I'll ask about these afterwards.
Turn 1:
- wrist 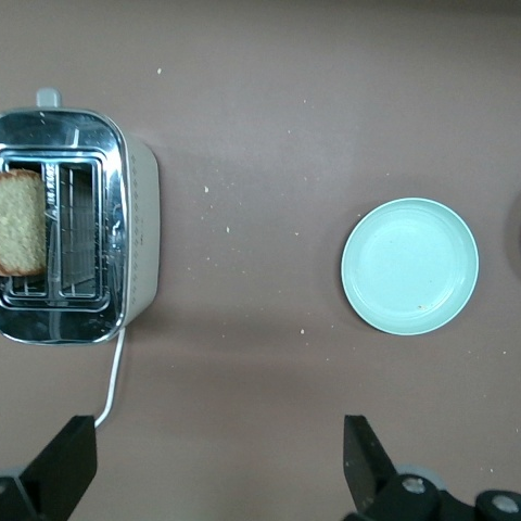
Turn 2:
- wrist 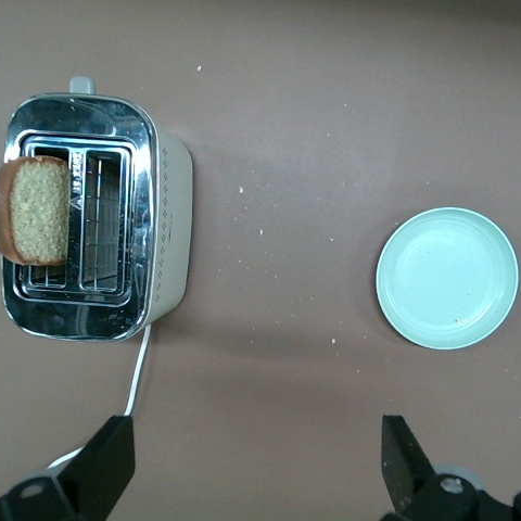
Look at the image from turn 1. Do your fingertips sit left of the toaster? no
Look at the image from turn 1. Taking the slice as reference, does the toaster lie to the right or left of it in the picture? right
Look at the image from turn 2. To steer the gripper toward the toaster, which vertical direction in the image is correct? up
